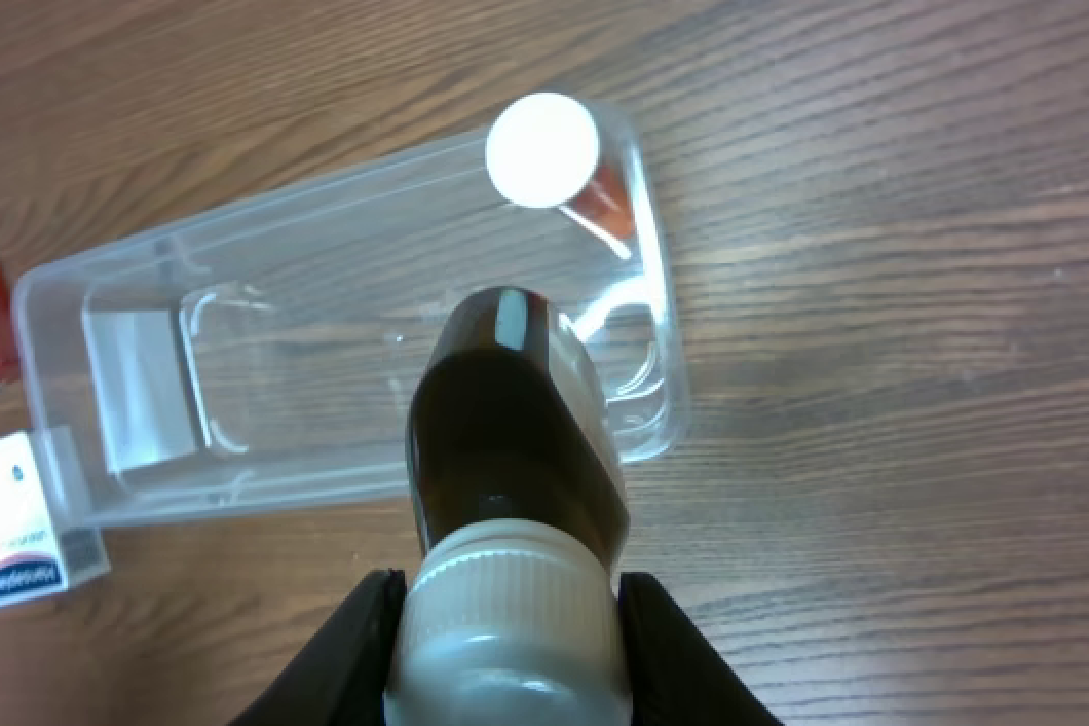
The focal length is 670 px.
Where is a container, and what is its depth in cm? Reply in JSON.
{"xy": [231, 336], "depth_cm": 41.5}
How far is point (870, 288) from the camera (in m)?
0.301
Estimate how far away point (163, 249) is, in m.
0.323
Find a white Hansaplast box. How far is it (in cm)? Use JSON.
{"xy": [40, 554], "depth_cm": 43.9}
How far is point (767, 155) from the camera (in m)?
0.309
